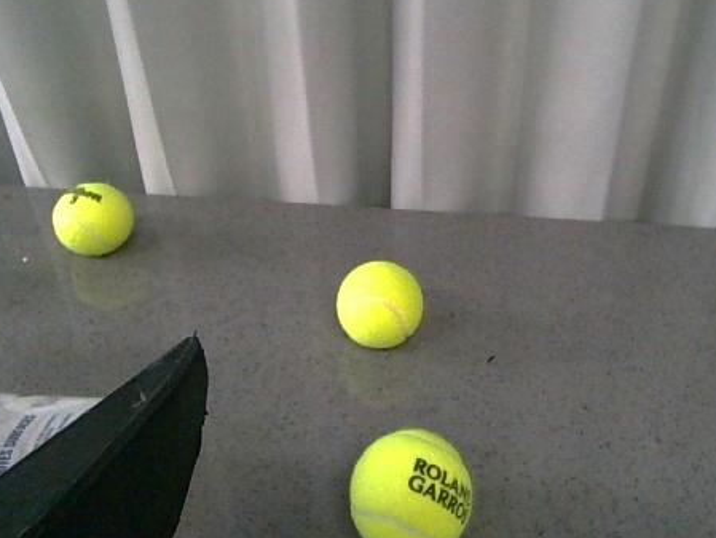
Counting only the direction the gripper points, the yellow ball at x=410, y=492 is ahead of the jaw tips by 5.4 in.
